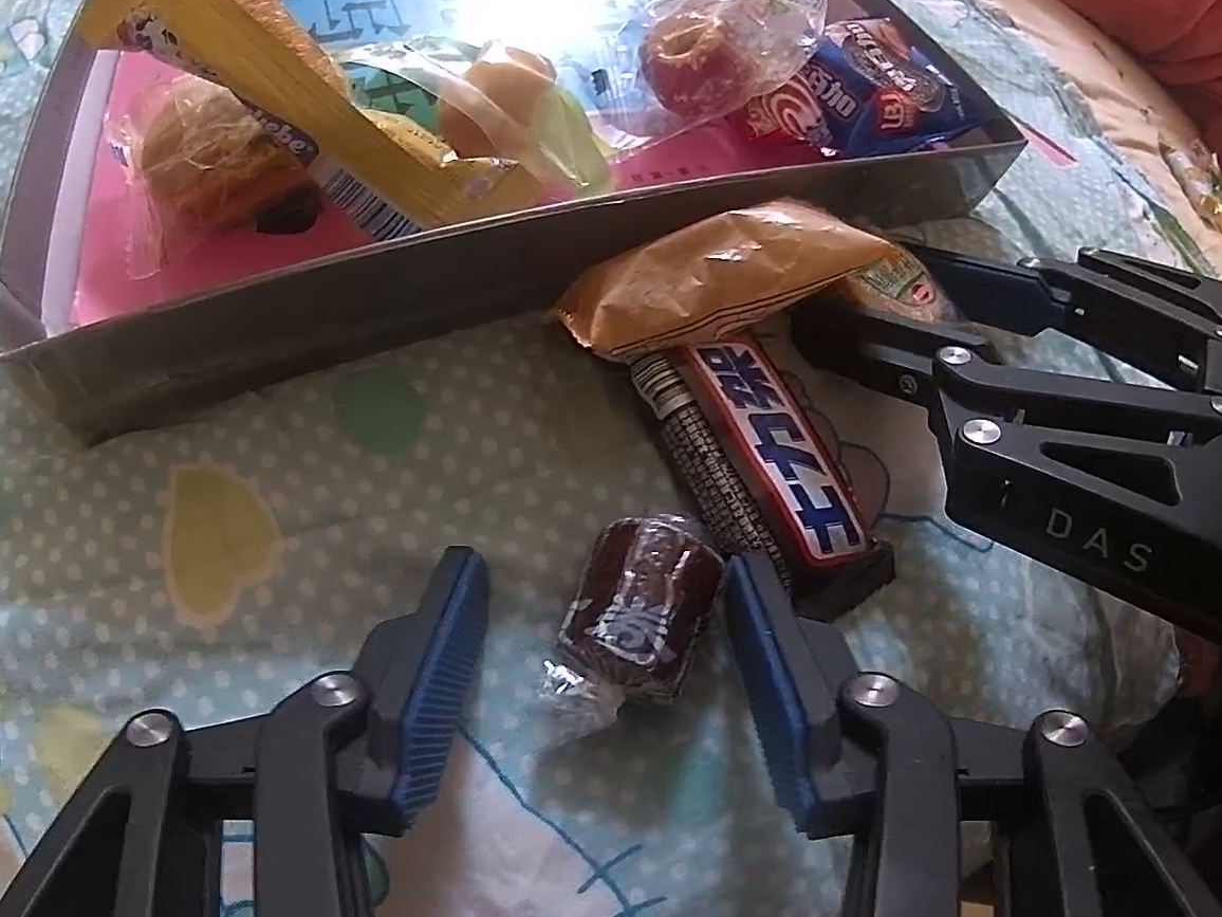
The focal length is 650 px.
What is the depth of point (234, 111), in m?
0.125
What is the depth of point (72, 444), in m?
0.108
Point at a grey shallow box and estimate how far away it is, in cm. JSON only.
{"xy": [289, 350], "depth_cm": 12.4}
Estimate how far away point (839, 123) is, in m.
0.186
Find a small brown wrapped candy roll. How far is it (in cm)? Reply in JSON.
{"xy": [640, 615], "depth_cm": 10.5}
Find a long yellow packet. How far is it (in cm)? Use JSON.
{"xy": [278, 65], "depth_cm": 10.3}
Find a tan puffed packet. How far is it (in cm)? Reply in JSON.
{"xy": [722, 271], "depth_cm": 13.2}
